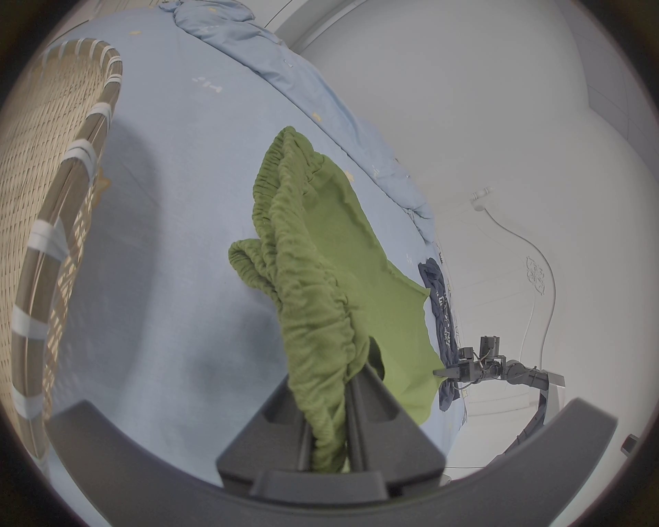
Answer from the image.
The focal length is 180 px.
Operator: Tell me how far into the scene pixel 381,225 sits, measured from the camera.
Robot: The depth is 41.7 centimeters.
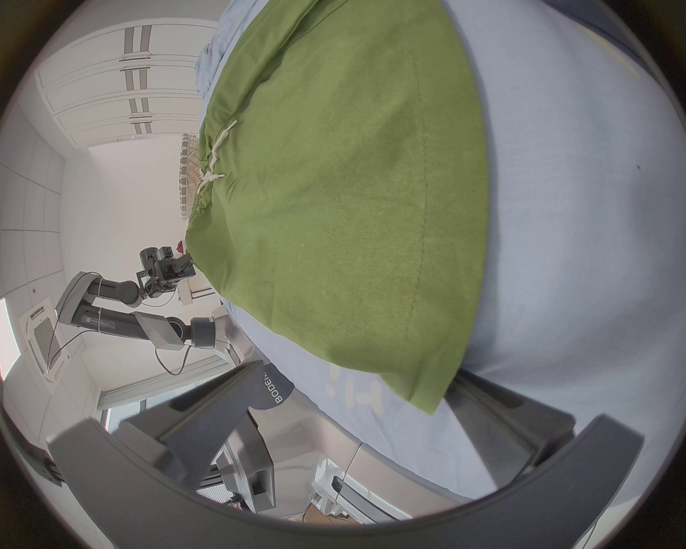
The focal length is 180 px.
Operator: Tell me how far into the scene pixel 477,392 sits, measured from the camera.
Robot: The depth is 5.4 centimeters.
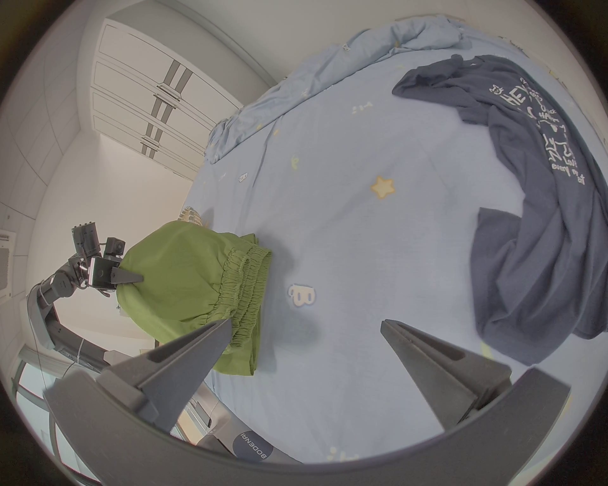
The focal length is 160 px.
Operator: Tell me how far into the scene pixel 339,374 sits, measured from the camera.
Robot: The depth is 16.9 centimeters.
